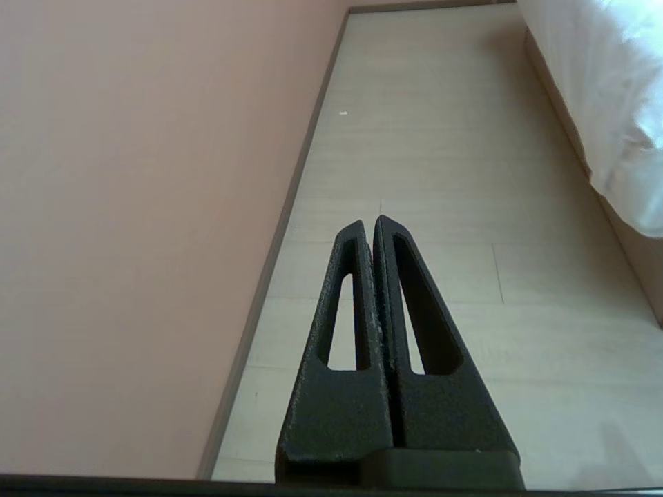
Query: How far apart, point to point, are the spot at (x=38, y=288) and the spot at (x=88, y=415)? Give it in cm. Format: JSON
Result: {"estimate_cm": 16.0}
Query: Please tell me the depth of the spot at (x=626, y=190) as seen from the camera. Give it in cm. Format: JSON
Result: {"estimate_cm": 71.7}
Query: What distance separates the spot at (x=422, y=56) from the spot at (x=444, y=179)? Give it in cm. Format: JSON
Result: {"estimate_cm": 92.3}
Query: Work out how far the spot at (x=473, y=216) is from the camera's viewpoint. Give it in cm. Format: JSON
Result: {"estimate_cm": 123.9}
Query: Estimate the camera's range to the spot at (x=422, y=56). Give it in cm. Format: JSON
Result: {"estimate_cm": 202.4}
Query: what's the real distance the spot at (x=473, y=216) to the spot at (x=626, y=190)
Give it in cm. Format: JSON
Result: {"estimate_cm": 52.8}
